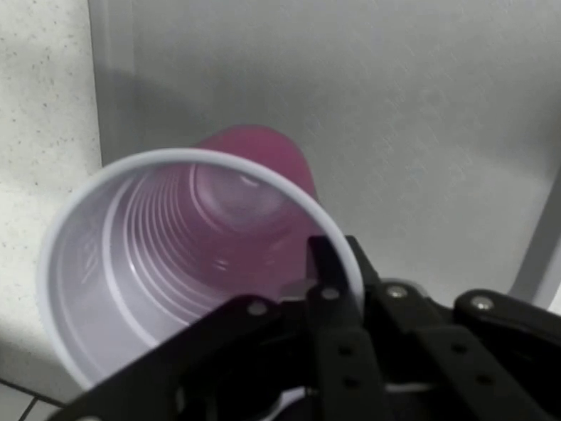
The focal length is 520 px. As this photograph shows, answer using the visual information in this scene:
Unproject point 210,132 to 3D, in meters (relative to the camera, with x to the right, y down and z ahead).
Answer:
(-0.046, -0.051, 0.338)

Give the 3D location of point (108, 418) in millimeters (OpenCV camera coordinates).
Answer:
(-29, 35, 85)

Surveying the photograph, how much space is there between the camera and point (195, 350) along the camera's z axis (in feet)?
0.34

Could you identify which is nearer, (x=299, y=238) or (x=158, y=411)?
(x=158, y=411)

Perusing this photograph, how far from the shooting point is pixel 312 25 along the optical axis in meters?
0.30

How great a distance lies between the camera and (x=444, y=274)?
0.36 m

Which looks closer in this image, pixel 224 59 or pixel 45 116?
pixel 224 59

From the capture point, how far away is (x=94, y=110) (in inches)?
13.46

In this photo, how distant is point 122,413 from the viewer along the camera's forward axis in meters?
0.09

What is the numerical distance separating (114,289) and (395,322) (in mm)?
112

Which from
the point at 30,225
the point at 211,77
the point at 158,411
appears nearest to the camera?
the point at 158,411

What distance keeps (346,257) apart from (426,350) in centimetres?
4.7

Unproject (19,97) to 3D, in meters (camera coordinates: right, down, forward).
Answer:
(-0.178, -0.077, 0.344)

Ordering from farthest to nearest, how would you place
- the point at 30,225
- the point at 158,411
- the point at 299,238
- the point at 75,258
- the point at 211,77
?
1. the point at 30,225
2. the point at 211,77
3. the point at 299,238
4. the point at 75,258
5. the point at 158,411

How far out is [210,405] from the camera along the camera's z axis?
0.11 metres

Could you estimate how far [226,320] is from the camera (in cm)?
11.5

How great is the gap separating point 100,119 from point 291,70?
0.431 feet

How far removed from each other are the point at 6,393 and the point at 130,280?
15.35 inches

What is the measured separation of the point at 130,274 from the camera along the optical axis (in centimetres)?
19.6

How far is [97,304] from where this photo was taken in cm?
17.9

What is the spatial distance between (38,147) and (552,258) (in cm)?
35.1

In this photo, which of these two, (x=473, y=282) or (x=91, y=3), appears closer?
(x=91, y=3)
